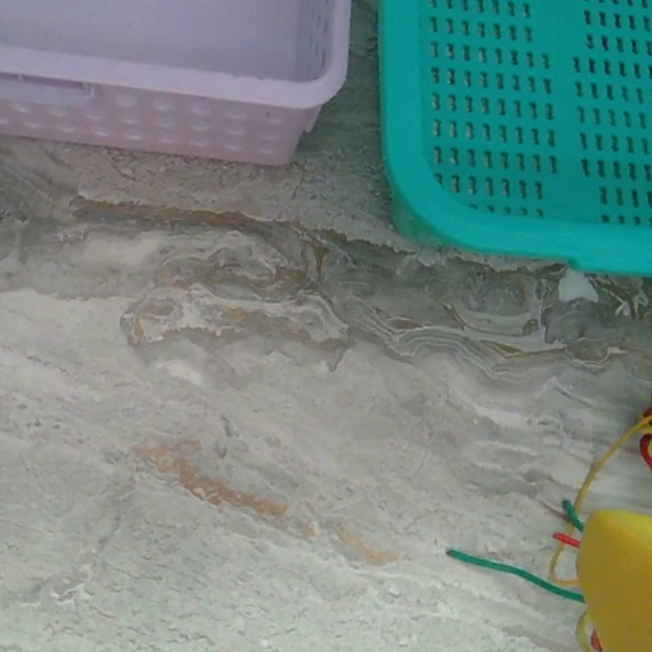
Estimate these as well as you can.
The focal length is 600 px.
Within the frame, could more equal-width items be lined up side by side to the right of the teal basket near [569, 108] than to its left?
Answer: no
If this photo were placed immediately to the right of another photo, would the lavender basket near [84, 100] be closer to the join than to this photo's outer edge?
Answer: yes
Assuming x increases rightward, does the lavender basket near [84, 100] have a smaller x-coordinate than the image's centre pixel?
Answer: yes
